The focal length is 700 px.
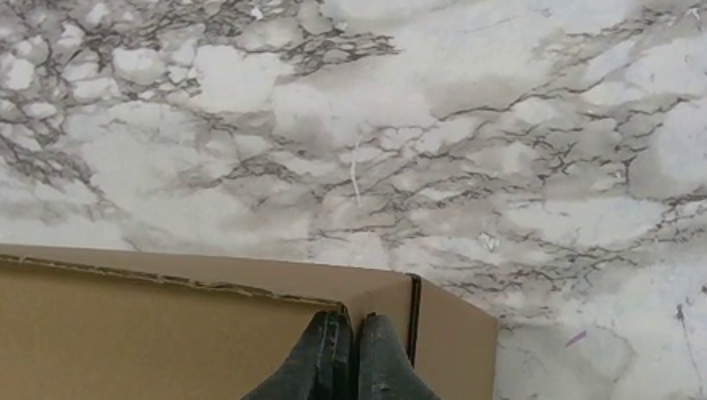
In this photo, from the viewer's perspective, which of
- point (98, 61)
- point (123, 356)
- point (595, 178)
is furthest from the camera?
point (98, 61)

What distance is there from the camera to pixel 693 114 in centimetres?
33.6

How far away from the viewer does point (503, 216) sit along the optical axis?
1.172 ft

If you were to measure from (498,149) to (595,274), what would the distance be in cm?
8.1

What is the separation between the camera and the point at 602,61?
35.3cm

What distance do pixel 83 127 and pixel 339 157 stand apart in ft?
0.569

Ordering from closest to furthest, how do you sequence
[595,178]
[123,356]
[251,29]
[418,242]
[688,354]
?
[123,356] → [688,354] → [595,178] → [418,242] → [251,29]

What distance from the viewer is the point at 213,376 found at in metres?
0.192

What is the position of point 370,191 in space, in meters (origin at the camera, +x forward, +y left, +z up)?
(0.382, -0.010, 0.004)

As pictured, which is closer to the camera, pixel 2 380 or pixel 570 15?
pixel 2 380

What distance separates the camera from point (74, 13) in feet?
1.513

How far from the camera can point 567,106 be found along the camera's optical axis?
1.165 feet

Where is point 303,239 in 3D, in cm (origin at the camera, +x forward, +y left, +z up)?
(39.0, 2.8, -2.2)

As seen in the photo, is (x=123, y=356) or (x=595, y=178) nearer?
(x=123, y=356)

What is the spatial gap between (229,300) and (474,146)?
0.207m

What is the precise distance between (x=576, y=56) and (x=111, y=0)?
0.950ft

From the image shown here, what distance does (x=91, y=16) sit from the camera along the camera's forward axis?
17.98 inches

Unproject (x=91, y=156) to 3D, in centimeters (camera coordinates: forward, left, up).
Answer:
(44.2, 16.3, 2.7)

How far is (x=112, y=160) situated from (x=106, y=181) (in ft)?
0.044

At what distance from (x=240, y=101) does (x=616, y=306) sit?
238mm

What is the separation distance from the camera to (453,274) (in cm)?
36.1

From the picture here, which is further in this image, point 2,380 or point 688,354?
point 688,354

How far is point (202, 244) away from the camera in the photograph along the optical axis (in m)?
0.410
